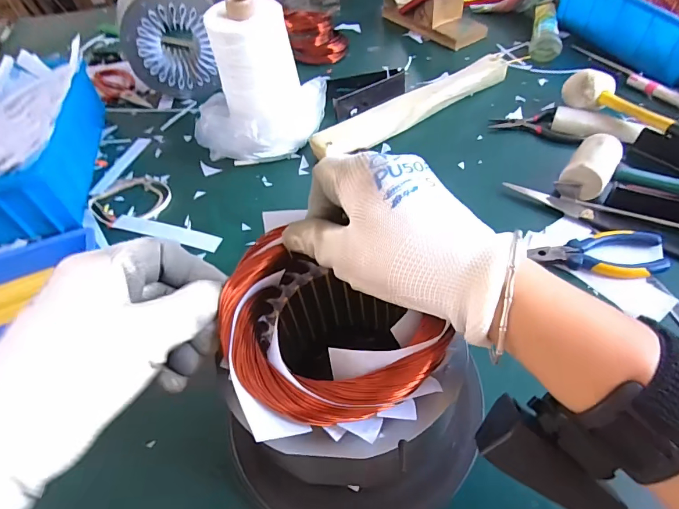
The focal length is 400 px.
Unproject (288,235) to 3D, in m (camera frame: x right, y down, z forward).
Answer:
(-0.029, -0.011, 0.244)

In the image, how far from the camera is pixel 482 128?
1.795 ft

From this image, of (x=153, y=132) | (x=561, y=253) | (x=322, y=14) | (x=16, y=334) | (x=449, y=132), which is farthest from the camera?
(x=322, y=14)

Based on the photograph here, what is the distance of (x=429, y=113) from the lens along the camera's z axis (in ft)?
1.84

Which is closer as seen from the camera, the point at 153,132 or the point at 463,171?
the point at 463,171

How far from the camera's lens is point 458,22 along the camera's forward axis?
0.71 m

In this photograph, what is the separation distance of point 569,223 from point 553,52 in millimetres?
375

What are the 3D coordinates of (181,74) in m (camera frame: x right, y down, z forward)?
(-0.239, -0.277, 0.641)

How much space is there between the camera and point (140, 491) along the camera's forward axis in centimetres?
33.2

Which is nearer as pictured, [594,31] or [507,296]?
[507,296]

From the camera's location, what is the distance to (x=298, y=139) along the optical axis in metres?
0.52

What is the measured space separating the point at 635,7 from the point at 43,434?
832mm

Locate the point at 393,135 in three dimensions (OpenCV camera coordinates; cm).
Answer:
(7.5, -16.2, 54.3)

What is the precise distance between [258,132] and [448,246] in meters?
0.37

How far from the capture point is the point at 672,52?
54.6cm

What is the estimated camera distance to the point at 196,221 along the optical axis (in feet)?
1.59

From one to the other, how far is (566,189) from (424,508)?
0.36 meters

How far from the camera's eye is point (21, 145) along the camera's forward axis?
442 mm

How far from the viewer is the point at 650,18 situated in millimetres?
562

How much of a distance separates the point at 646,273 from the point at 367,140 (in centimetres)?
34.7

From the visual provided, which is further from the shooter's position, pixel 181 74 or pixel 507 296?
pixel 181 74

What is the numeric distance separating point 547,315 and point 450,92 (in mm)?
483

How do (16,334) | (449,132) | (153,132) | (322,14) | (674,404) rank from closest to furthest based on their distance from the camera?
(674,404)
(16,334)
(449,132)
(153,132)
(322,14)
